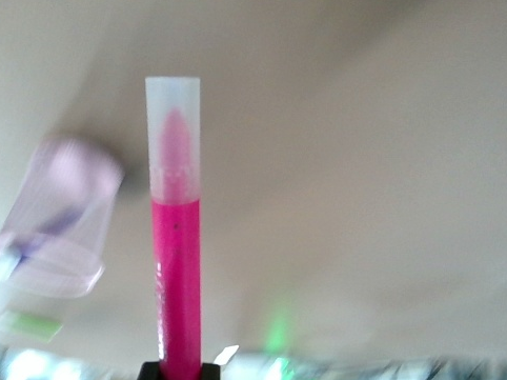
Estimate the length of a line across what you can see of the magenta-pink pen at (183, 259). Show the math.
Real span ≈ 1.4 cm
Edge pixels: (155, 259), (199, 259)
Apparent span = 199 − 155 = 44 px
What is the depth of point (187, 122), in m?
0.116
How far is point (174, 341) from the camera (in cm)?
13.8
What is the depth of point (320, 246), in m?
0.443
